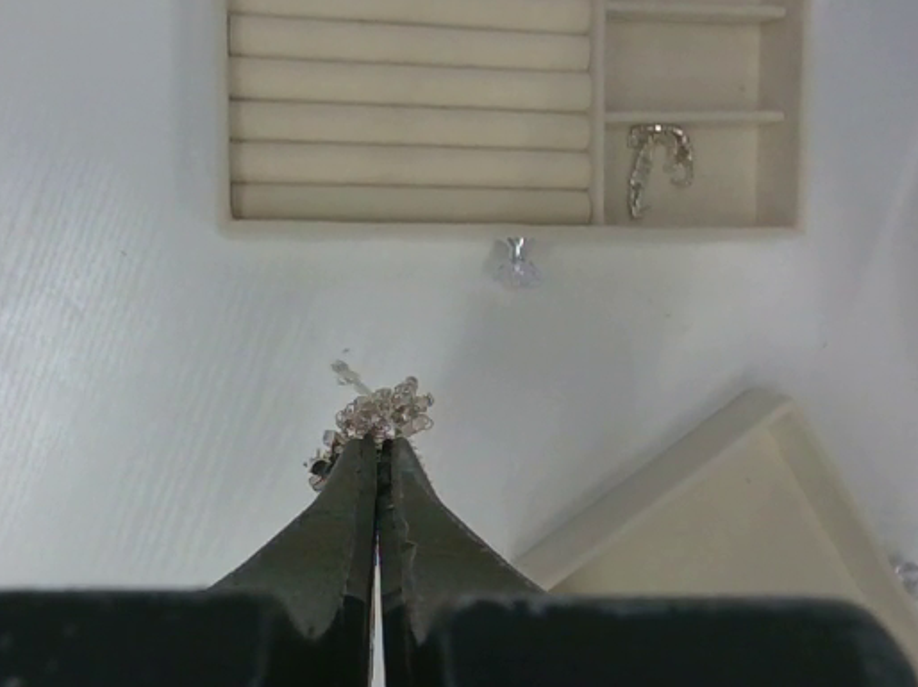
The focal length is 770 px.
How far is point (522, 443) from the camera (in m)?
0.32
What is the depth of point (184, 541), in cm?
30.2
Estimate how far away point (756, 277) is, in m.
0.33
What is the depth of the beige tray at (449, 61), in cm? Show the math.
Actual size ≈ 22.5 cm
Opposite edges: (227, 87), (801, 87)
Size in the image = 801 − 227 = 574 px
Distance = focal length × actual size / size in the image = 770 × 22.5 / 574 = 30.2 cm
